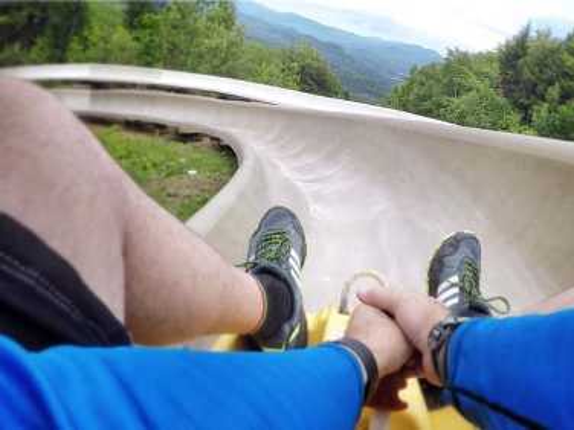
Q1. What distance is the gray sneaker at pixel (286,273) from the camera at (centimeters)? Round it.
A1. The gray sneaker at pixel (286,273) has a depth from the camera of 213 centimetres.

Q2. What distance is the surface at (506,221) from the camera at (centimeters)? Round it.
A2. From the lens, the surface at (506,221) is about 176 centimetres away.

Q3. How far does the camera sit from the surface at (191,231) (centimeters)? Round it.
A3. By my estimate, the surface at (191,231) is 178 centimetres from the camera.

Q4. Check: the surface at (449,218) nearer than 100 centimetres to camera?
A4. no

